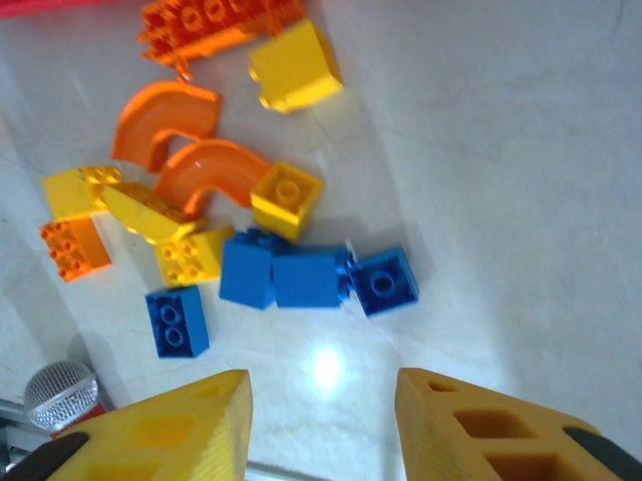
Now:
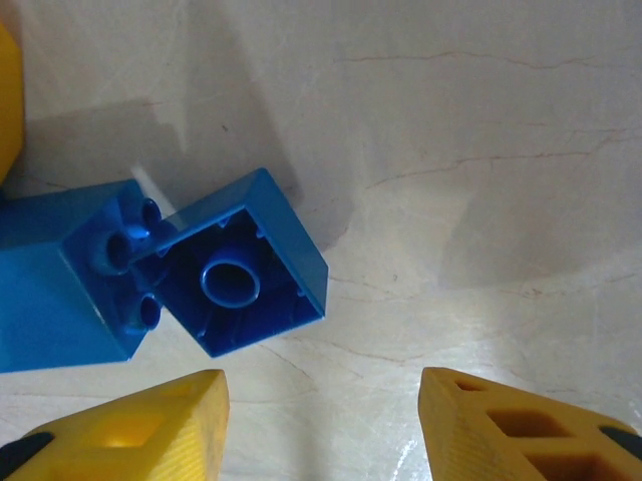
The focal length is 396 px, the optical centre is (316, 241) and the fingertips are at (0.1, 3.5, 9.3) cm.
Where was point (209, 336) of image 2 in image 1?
[368, 308]
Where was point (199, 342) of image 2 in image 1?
[363, 309]
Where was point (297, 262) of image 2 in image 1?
[411, 277]
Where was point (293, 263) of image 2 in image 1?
[409, 277]
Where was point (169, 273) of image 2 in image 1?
[357, 278]
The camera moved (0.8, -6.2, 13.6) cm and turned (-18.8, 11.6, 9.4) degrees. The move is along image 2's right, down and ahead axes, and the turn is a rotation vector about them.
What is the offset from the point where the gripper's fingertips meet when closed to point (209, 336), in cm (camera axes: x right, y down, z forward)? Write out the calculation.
In image 1: (368, 308)
Lens distortion: small
With the camera's turn undone = (368, 308) rotated by (18.8, -11.6, -9.4) degrees = (287, 174)
Disparity in y = 174 - 336 = -162 px
Pixels from centre = 174 - 241 = -67 px
Depth = (focal length × move down - pixels from centre × move ahead) / disparity = (396 × (-6.2) - (-67) × 13.6) / (-162) = (-2455.2 - (-911.2)) / (-162) = -1544 / (-162) = 9.5 cm
Right of the camera = (x - centre x) × depth / focal length = (209 - 316) × 9.5 / 396 = -2.6 cm
Down from the camera = (y - centre y) × depth / focal length = (336 - 241) × 9.5 / 396 = 2.3 cm
Offset = (right, down, depth) - fingertips = (-2.6, 2.3, 9.5) - (0.1, 3.5, 9.3) = (-2.7, -1.2, 0.2) cm
Between the fingers? maybe
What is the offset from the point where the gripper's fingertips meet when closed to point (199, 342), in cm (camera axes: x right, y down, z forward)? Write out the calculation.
In image 1: (363, 309)
Lens distortion: small
With the camera's turn undone = (363, 309) rotated by (18.8, -11.6, -9.4) degrees = (282, 176)
Disparity in y = 176 - 342 = -166 px
Pixels from centre = 176 - 241 = -65 px
Depth = (focal length × move down - pixels from centre × move ahead) / disparity = (396 × (-6.2) - (-65) × 13.6) / (-166) = (-2455.2 - (-884)) / (-166) = -1571.2 / (-166) = 9.5 cm
Right of the camera = (x - centre x) × depth / focal length = (199 - 316) × 9.5 / 396 = -2.8 cm
Down from the camera = (y - centre y) × depth / focal length = (342 - 241) × 9.5 / 396 = 2.4 cm
Offset = (right, down, depth) - fingertips = (-2.8, 2.4, 9.5) - (0.1, 3.5, 9.3) = (-2.9, -1.1, 0.2) cm
Between the fingers? maybe
